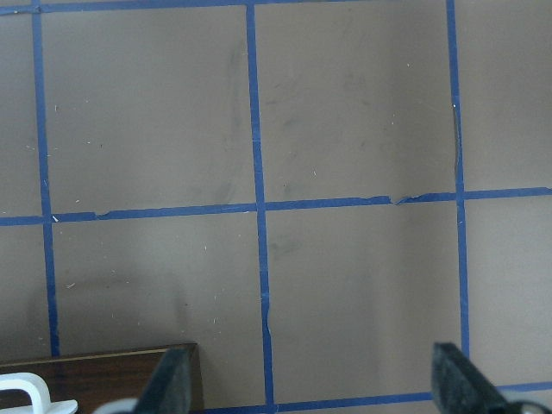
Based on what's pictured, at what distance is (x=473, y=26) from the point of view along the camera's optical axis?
47.3cm

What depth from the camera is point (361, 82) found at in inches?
18.46

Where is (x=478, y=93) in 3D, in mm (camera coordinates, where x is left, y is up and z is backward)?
(-239, 137, -475)

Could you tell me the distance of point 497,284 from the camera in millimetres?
482

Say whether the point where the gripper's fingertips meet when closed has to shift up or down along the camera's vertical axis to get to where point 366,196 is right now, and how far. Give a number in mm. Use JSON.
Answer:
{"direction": "up", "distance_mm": 72}

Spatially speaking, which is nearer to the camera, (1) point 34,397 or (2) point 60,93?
(1) point 34,397

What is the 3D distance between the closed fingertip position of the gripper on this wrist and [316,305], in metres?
0.320

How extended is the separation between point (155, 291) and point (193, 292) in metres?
0.044

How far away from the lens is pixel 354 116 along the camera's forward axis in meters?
0.470

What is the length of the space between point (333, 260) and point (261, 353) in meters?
0.138

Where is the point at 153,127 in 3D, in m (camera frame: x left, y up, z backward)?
(0.141, 0.093, -0.460)

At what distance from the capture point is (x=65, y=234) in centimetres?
45.8

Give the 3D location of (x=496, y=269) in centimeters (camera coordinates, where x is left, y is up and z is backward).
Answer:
(-26.4, -7.4, -48.2)

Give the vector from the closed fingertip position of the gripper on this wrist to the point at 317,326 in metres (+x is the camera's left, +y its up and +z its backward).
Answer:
(-0.036, -0.082, -0.313)

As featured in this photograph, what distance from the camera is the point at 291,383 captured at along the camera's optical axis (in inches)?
18.65

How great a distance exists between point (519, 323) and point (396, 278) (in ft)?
0.536

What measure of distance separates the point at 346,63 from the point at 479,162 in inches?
7.80

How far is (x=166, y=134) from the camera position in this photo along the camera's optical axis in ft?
1.511

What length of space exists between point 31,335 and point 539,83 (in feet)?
2.190

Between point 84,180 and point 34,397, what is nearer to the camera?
point 34,397

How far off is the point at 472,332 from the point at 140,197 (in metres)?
0.426

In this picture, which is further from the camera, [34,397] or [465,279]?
[465,279]

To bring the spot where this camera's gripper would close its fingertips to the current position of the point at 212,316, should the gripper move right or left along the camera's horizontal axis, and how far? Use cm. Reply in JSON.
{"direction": "left", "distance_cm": 8.7}

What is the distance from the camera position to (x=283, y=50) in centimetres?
46.4

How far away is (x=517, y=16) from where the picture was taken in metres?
0.475
